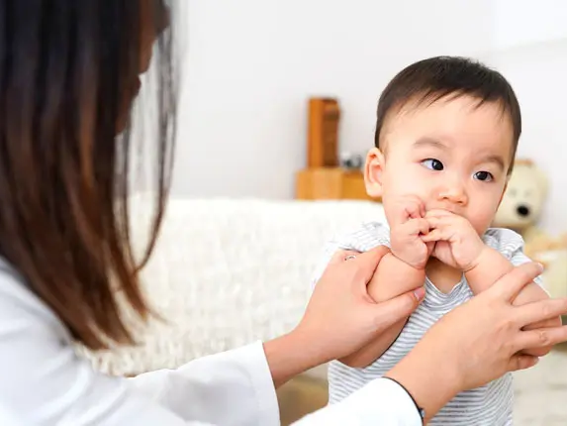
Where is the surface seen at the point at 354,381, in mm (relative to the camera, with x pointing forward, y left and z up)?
(954, -87, -205)

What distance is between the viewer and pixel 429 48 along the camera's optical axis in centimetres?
424

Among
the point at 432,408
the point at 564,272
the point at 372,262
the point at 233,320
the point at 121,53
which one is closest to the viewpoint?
the point at 121,53

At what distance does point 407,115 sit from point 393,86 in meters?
0.06

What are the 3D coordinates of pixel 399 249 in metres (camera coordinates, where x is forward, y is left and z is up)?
(0.86, -0.13, -0.04)

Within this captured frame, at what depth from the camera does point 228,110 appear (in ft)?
11.6

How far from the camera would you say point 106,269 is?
0.65m

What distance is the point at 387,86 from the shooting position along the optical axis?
0.99 metres

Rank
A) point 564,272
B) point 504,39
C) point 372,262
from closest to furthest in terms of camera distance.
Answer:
point 372,262, point 564,272, point 504,39

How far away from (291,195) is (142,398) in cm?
324

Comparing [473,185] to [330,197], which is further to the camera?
[330,197]

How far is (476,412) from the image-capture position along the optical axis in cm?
91

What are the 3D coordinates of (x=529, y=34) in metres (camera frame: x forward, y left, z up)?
(4.20, -1.32, 0.96)

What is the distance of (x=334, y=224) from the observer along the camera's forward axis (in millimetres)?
1852

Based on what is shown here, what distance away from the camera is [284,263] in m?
1.72

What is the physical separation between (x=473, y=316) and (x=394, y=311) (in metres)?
0.10

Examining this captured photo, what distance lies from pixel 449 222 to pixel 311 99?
9.79ft

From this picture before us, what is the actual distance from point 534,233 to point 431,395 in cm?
321

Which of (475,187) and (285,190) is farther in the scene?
(285,190)

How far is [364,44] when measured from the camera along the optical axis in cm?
399

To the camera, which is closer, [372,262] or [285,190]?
[372,262]

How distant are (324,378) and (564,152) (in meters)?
2.81

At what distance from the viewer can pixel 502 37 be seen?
14.4 ft
